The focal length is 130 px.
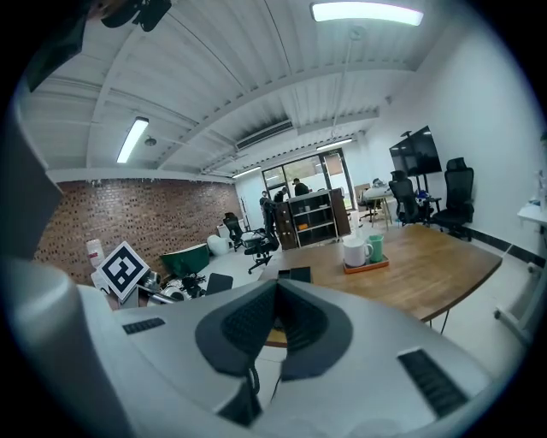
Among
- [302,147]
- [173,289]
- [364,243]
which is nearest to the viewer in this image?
[364,243]

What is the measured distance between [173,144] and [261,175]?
2838mm

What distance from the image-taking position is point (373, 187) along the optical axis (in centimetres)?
208.4

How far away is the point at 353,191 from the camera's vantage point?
149.03 inches

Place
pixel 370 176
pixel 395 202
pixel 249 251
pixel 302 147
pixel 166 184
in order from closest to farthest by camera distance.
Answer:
pixel 249 251 < pixel 395 202 < pixel 166 184 < pixel 370 176 < pixel 302 147

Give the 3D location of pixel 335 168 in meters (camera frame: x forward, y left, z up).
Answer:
(3.975, -2.034, 1.647)

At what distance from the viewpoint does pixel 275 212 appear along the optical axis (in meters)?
2.085

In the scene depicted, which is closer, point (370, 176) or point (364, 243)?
point (364, 243)

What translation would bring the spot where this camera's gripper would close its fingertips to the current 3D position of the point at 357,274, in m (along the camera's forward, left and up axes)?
(0.275, -0.293, -0.146)

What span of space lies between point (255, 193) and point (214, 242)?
2.145 meters

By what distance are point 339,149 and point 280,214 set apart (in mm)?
3504

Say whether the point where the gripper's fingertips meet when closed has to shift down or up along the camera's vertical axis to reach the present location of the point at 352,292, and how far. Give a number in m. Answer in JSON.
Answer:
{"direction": "down", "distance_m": 0.168}

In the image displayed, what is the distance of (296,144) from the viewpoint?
365.7 cm

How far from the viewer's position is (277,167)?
4.290 metres

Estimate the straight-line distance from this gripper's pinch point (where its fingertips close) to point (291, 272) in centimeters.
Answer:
31.9

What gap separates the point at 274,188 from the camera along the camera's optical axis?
4.415 meters

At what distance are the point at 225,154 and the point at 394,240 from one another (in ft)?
11.989

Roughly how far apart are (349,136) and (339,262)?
4.563 meters

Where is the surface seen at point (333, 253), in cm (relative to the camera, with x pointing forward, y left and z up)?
(58.4, -28.5, -18.0)

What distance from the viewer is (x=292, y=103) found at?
1.847 m

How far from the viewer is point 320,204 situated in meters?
2.219

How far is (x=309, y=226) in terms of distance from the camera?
223.3 centimetres

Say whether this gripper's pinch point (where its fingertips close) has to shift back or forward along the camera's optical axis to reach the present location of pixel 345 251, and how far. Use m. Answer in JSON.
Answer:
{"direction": "forward", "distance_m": 0.319}

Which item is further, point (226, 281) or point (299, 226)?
point (299, 226)

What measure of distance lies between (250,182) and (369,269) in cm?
445.5

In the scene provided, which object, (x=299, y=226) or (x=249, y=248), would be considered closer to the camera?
(x=249, y=248)

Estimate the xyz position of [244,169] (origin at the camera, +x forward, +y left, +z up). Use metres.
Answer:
(4.399, 1.086, 1.684)
